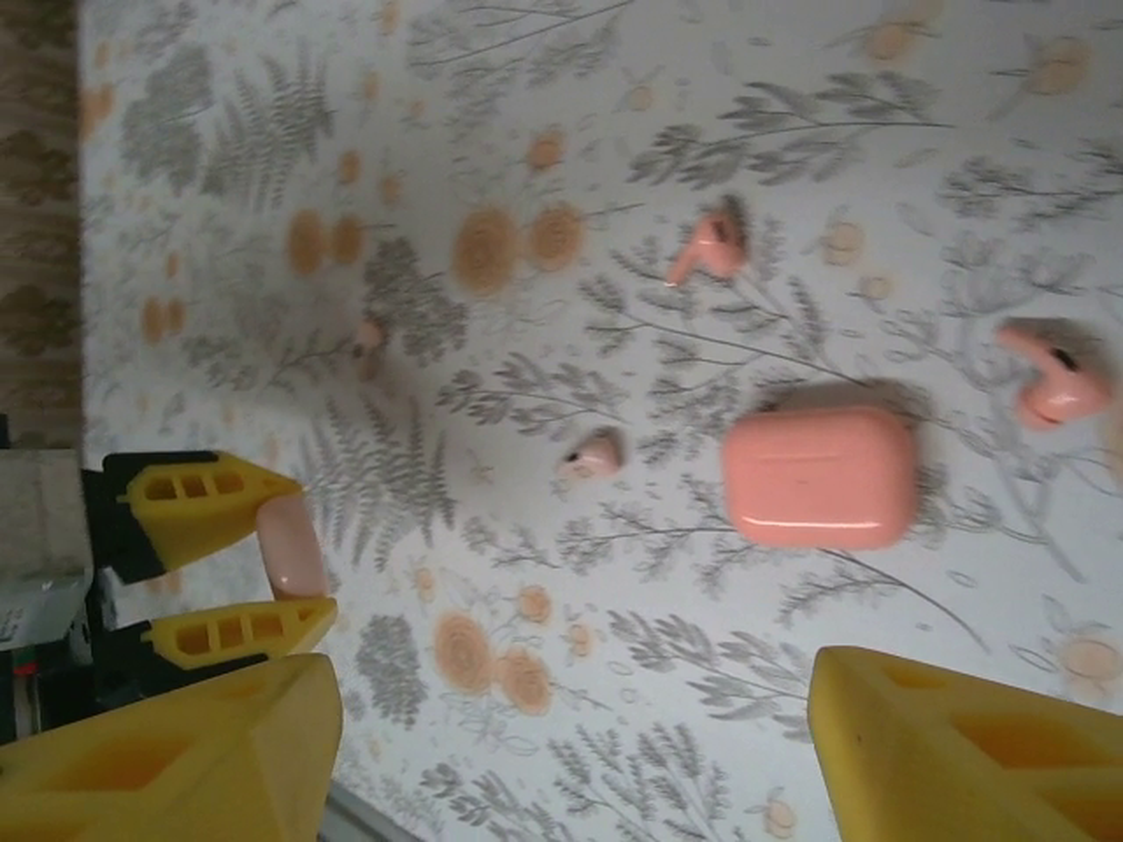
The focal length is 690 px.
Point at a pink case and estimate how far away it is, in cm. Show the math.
Pixel: (820, 476)
Endpoints: (726, 484), (914, 476)
Size in pixels = √((914 - 726)² + (484 - 476)²) = 188 px
Real size ≈ 5.7 cm
Distance = focal length × real size / size in pixels = 690 × 5.7 / 188 = 20.9 cm
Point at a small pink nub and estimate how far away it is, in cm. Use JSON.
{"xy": [595, 456], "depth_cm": 27.3}
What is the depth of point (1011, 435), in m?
0.196
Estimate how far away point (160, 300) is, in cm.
52.4
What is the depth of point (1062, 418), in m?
0.181
